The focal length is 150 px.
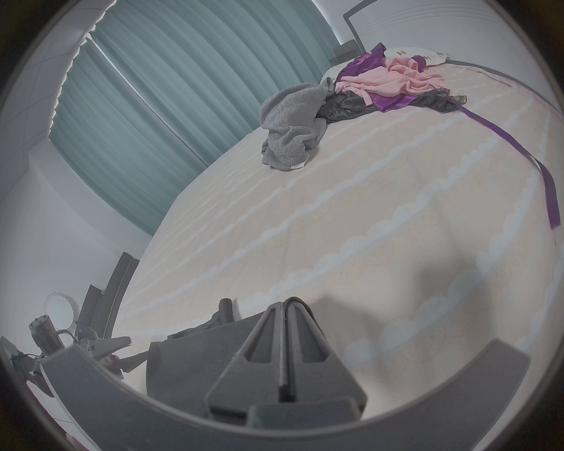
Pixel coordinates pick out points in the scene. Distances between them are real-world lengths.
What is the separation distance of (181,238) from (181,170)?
1.459 metres

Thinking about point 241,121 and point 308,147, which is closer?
point 308,147

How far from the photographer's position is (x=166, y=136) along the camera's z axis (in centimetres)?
115.2

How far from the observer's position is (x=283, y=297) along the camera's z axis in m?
0.134

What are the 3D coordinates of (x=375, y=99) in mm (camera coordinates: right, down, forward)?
(204, -274, 237)

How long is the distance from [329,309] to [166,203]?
225.2cm

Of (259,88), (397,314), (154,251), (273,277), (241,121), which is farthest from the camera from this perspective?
(241,121)

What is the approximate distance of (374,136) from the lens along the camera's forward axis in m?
0.198

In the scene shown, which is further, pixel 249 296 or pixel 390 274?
pixel 249 296

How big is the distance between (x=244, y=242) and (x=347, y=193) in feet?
0.503

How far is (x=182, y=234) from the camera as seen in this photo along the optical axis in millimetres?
427

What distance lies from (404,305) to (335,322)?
5.1 cm

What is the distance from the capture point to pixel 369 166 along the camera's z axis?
16.9cm

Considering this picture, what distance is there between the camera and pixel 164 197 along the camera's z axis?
162.9 centimetres

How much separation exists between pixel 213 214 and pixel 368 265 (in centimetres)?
34.9

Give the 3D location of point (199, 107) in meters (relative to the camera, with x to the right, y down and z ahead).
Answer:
(-0.733, -1.055, 1.045)

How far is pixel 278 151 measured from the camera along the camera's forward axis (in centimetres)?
24.5

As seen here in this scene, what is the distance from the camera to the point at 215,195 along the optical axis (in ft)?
1.490

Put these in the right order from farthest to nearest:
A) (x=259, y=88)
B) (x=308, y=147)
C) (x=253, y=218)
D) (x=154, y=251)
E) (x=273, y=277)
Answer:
(x=259, y=88) → (x=154, y=251) → (x=308, y=147) → (x=253, y=218) → (x=273, y=277)

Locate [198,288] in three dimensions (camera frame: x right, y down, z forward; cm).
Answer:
(-13.4, 10.0, 21.6)

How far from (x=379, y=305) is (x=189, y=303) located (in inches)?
10.08

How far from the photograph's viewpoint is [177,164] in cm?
138.6

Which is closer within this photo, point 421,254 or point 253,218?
point 421,254
